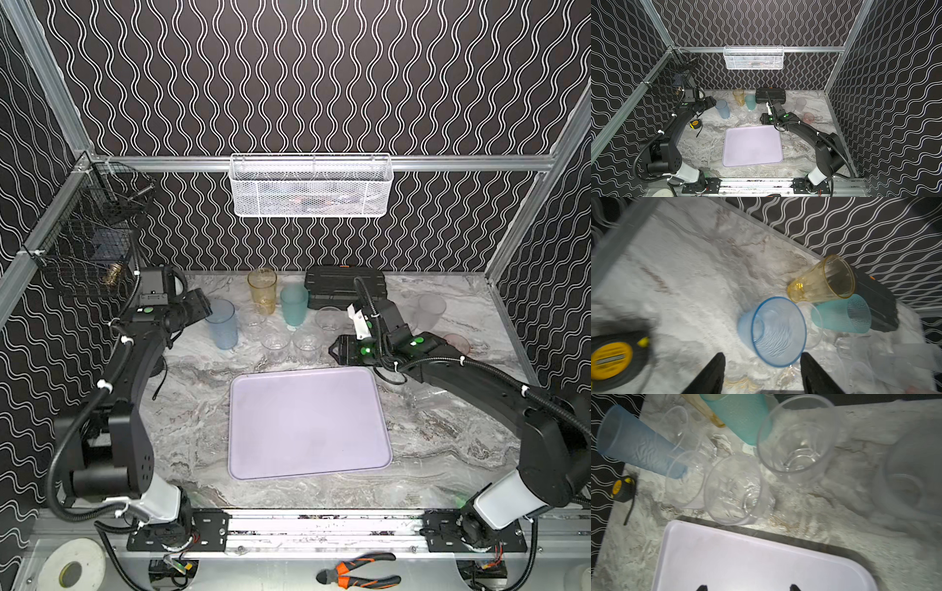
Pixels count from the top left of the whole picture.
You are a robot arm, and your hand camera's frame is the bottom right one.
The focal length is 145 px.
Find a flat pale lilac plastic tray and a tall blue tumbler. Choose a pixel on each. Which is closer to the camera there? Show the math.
Flat pale lilac plastic tray: at (772, 555), depth ≈ 22.7 cm
Tall blue tumbler: at (638, 446), depth ≈ 28.0 cm
Compare the depths: 22.7 < 28.0
Closer: flat pale lilac plastic tray
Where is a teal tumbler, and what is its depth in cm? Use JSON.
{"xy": [740, 410], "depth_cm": 19.6}
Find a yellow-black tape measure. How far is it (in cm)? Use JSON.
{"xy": [622, 488], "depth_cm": 40.5}
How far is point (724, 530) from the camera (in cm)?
26.3
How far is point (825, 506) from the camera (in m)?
0.21
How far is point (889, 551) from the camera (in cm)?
17.2
